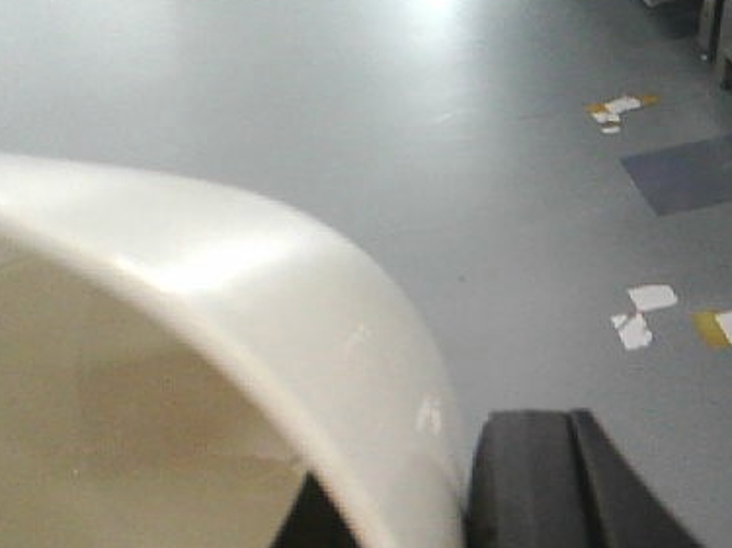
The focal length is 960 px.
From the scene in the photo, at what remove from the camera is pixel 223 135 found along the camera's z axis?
6.117 feet

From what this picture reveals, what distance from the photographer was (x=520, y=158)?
67.23 inches

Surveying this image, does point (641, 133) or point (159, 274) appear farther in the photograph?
point (641, 133)

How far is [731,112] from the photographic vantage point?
1730 millimetres

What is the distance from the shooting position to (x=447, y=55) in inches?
78.12

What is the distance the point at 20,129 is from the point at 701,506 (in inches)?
57.30

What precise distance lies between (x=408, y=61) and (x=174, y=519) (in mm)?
1863

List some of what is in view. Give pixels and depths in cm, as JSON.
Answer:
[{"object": "white bin", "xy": [252, 262], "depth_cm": 10.4}]

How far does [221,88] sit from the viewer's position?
6.504 ft

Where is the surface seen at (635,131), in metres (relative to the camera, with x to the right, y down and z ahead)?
(0.492, -0.261, 1.722)

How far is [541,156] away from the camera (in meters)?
1.700

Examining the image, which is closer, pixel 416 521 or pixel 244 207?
pixel 416 521

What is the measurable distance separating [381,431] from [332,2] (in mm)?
2193

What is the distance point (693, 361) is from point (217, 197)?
1.307m

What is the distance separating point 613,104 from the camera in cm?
178.8

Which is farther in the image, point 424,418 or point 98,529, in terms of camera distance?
point 98,529

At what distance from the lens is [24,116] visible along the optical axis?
1.991 metres

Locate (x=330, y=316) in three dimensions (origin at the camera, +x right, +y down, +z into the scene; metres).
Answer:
(-0.004, 0.005, 0.106)
